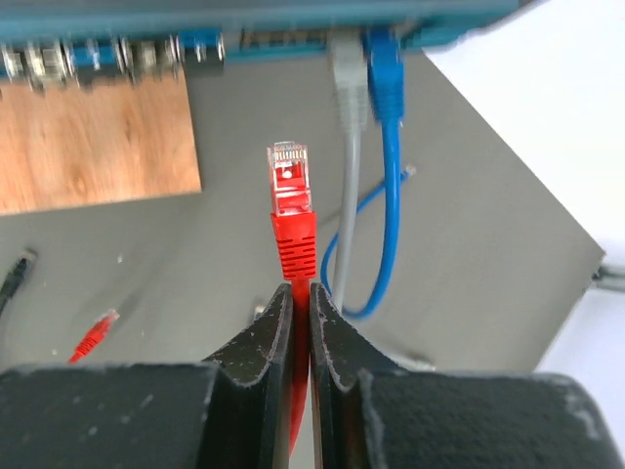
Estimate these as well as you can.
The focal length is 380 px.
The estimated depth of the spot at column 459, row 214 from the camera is 48.6 cm.
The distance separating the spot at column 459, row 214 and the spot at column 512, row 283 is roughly 12.9 cm.
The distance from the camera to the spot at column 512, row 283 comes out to 51.6 cm.
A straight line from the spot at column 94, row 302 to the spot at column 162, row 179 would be 13.8 cm long.
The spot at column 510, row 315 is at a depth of 51.8 cm.
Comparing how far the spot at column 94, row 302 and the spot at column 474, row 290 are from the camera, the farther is the spot at column 474, row 290.
